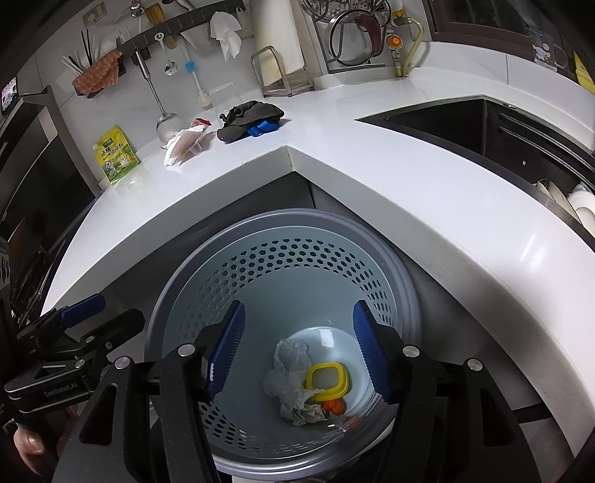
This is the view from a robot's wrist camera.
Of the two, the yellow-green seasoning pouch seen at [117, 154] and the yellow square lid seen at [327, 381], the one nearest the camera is the yellow square lid.
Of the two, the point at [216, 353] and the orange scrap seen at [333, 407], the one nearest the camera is the point at [216, 353].
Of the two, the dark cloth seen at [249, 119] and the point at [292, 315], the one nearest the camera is the dark cloth seen at [249, 119].
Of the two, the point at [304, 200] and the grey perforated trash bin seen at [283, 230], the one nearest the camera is the grey perforated trash bin seen at [283, 230].
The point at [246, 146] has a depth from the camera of 27 cm.
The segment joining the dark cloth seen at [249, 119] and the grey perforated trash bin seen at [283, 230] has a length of 17 cm.
